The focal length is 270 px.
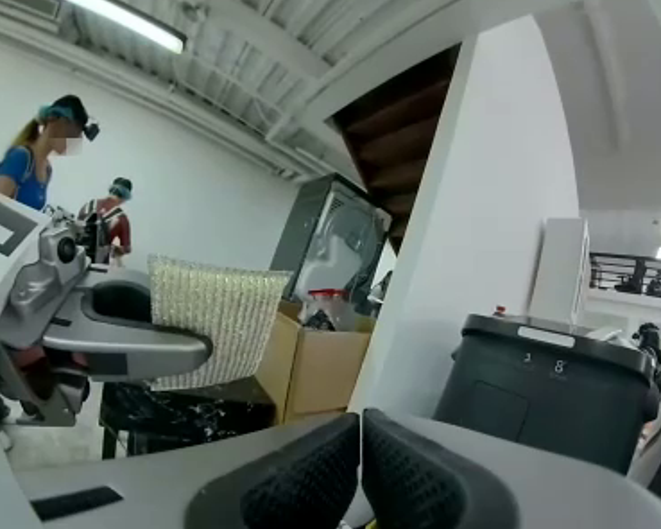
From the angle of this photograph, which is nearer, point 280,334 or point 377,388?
point 377,388

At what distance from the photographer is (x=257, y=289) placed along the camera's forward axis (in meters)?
0.184

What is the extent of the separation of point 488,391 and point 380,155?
2195mm

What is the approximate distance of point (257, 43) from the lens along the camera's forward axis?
170.2 centimetres

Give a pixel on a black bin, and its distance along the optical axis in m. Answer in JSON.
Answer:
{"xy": [557, 386], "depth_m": 0.468}

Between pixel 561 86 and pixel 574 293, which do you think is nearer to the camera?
pixel 574 293

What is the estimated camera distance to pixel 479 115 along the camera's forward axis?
1.032 meters

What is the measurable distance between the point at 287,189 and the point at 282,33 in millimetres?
1989

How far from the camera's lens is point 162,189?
108.52 inches

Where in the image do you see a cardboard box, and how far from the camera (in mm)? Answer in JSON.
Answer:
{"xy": [319, 363], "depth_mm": 810}

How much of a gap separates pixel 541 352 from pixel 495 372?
5.25 inches

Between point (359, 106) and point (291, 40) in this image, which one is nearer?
point (291, 40)

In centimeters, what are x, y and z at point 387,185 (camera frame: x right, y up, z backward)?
(52.3, 73.8, -243.7)

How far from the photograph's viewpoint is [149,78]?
2.430 m

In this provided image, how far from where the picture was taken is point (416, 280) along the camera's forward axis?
85.6 cm

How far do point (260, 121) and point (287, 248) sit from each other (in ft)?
6.626

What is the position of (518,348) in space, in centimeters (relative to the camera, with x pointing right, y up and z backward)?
(48.0, -21.4, -57.8)

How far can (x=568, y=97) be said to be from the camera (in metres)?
2.763

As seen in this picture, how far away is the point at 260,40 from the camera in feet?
5.530
